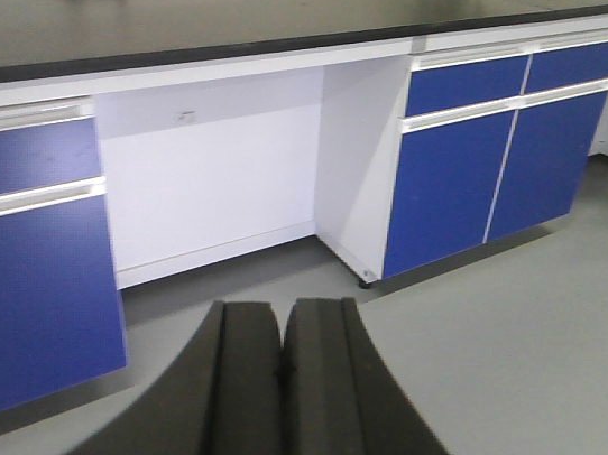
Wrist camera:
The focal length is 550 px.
what depth is the white kneehole panel at pixel (x=208, y=177) at
Report lengths in m.
Answer:
1.48 metres
Could you tell me how far apart the point at (x=523, y=194) and the white kneehole panel at pixel (x=208, y=177) really are, in m?
Answer:
0.92 metres
Estimate the distance that separates the point at (x=448, y=419) and the point at (x=471, y=122). Report lengths in m.
Answer:
0.70 metres
From this vantage point, how far off is the point at (x=448, y=419), in m?
Answer:
1.21 metres
Looking at this photo, what's the depth of the point at (x=523, y=194), in m?
Answer:
1.66 metres
distance from camera to the point at (x=152, y=101), in m?
Answer:
1.29 metres
